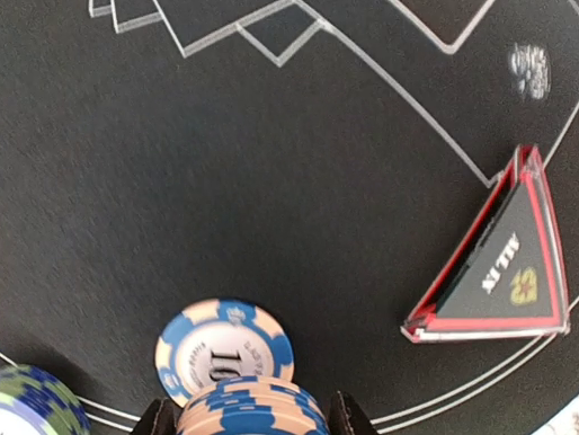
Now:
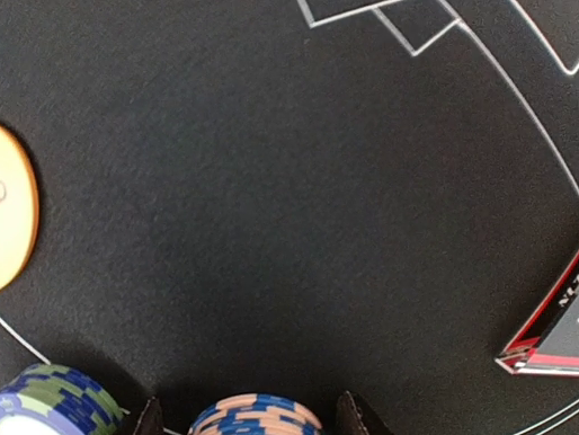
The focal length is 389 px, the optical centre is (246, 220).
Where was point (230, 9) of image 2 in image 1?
[114, 51]
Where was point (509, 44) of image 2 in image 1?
[379, 34]
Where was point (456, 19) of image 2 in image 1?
[320, 21]
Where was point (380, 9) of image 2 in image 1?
[243, 28]
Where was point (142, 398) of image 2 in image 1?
[92, 385]
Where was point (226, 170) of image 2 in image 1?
[125, 189]
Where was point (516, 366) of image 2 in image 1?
[416, 334]
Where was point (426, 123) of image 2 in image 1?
[295, 123]
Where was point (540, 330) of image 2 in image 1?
[438, 298]
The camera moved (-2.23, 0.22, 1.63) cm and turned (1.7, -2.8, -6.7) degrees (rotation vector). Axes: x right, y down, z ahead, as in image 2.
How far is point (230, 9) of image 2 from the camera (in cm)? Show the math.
Match in image 1: (114, 51)
Lens distortion: too large to triangulate
Depth ~ 8.3 cm
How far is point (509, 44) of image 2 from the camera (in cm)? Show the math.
Match in image 1: (379, 34)
Lens distortion: too large to triangulate
Depth ~ 8.0 cm
